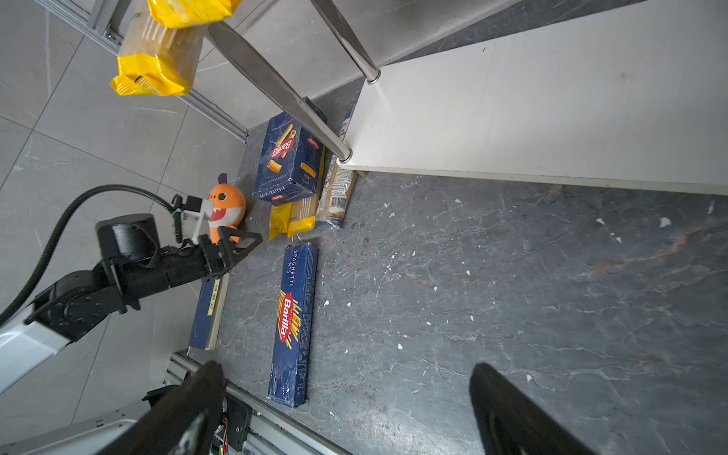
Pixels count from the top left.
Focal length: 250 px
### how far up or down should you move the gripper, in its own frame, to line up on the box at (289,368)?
The gripper's vertical error to the box at (289,368), expressed in its own frame, is 31.7 cm down.

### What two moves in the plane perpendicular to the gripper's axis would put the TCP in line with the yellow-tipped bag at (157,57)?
Move the gripper 13.9 cm to the left and 10.8 cm up.

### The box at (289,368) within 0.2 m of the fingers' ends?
no

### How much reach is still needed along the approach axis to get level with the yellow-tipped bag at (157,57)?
The yellow-tipped bag at (157,57) is 16.3 cm ahead.

